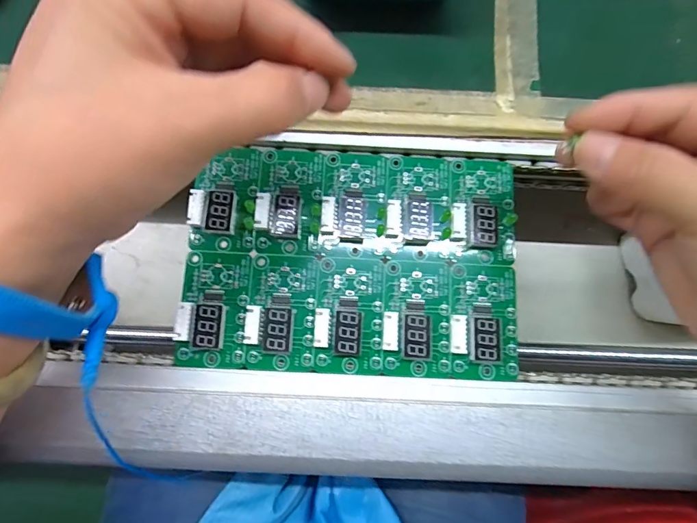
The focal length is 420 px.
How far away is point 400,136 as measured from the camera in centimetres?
24.6

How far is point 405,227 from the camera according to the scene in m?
0.236

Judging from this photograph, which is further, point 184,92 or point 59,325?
point 59,325

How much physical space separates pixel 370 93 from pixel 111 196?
0.521 ft

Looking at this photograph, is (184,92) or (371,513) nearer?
(184,92)

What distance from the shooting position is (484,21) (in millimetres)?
256

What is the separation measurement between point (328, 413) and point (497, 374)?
0.305 ft

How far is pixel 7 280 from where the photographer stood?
5.11 inches

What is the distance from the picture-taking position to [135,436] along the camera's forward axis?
208 millimetres

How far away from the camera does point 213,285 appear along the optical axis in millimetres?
233

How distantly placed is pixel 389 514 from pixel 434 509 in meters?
0.040

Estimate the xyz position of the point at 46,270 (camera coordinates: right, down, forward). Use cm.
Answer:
(-9.9, 0.3, 13.8)

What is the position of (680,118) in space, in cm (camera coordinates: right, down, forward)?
(12.8, -5.5, 16.4)

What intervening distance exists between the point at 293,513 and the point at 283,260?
0.279 metres

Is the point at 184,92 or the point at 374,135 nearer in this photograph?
the point at 184,92

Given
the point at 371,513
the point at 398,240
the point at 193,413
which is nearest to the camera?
the point at 193,413

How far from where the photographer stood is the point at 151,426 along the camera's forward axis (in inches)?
8.26

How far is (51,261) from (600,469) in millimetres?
257

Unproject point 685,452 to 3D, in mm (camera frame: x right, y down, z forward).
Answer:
(174, 99, 218)

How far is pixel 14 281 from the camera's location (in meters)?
0.132

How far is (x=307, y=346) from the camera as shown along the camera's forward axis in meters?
0.227

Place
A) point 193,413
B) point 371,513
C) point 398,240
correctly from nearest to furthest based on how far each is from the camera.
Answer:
point 193,413, point 398,240, point 371,513

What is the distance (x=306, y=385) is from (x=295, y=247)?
7.5 centimetres
